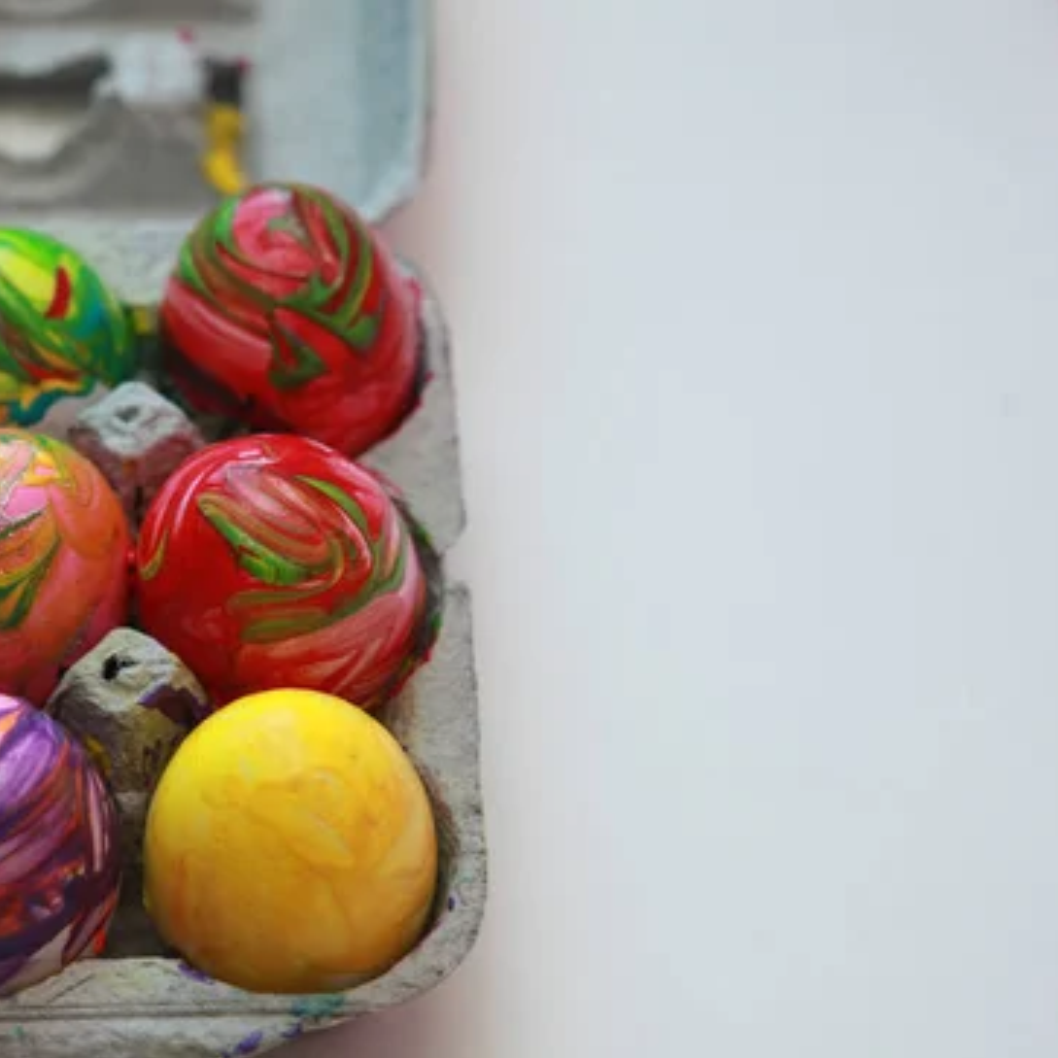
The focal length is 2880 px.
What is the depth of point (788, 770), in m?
0.49
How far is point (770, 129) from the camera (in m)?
0.60
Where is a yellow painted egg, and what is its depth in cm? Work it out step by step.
Pixel: (290, 846)
Endpoints: (281, 692), (301, 992)
Span in pixels = √((301 - 281)² + (992 - 692)²) = 301 px
Real span ≈ 4.5 cm
Distance = focal length · real span / span in pixels = 2880 · 4.5 / 301 = 43.1 cm
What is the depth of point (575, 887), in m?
0.48
